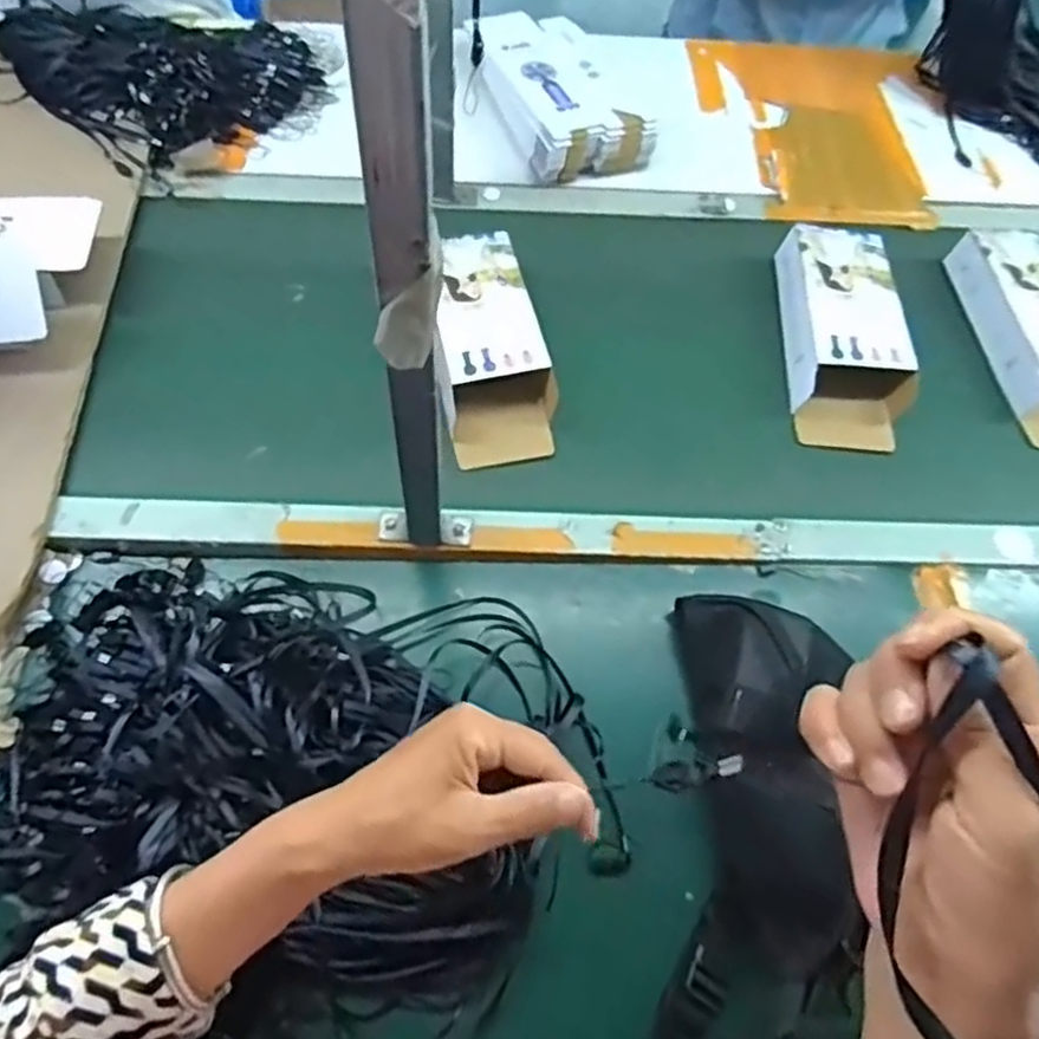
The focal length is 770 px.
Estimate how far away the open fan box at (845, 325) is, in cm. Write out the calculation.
Edge pixels: (837, 228), (860, 451)
True size ≈ 23.3 cm
Size in the image = √((860 - 837)² + (451 - 228)²) = 224 px
Depth = focal length × true size / size in the image = 770 × 23.3 / 224 = 80.1 cm
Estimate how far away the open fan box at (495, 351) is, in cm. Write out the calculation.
Edge pixels: (466, 235), (513, 464)
True size ≈ 23.7 cm
Size in the image = √((513 - 466)² + (464 - 235)²) = 234 px
Depth = focal length × true size / size in the image = 770 × 23.7 / 234 = 78.0 cm
